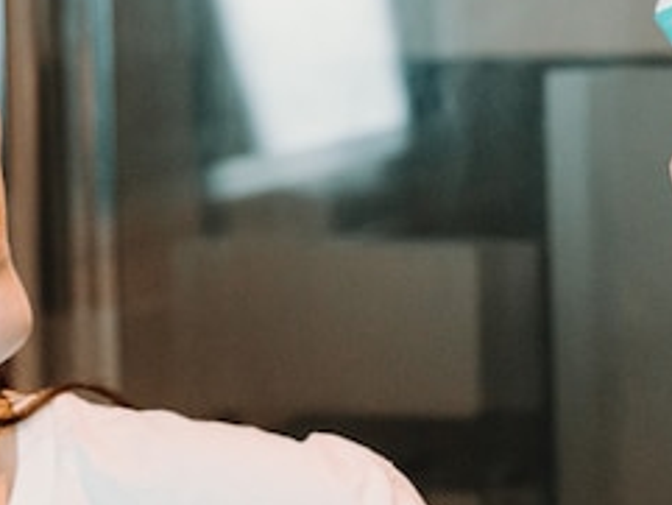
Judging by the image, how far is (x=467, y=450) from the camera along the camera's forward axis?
2093 millimetres

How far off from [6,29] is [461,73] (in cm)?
43

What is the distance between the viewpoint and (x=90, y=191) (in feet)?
7.07

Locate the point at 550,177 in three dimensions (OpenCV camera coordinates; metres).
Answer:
(0.19, -0.07, 2.02)

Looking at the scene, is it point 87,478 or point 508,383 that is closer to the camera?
point 87,478

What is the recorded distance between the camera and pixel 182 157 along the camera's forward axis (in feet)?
6.99

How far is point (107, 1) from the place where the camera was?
2.13 meters

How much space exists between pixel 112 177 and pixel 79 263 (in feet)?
0.29

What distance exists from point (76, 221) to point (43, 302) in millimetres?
83

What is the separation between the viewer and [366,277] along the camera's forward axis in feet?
6.86

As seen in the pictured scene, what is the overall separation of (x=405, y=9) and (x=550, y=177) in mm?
194

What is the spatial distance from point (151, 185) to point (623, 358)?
0.46 meters

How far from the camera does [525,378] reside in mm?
2060

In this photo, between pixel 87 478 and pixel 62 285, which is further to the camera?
pixel 62 285

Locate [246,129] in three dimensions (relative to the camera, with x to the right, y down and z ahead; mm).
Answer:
(-81, -111, 2108)

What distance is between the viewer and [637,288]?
202cm

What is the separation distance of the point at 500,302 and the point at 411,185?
0.42ft

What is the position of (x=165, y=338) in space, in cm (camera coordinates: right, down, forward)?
(-16, 8, 215)

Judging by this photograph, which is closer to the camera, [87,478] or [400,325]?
[87,478]

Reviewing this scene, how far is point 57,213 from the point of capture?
2.16 metres

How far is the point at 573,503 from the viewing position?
6.79ft
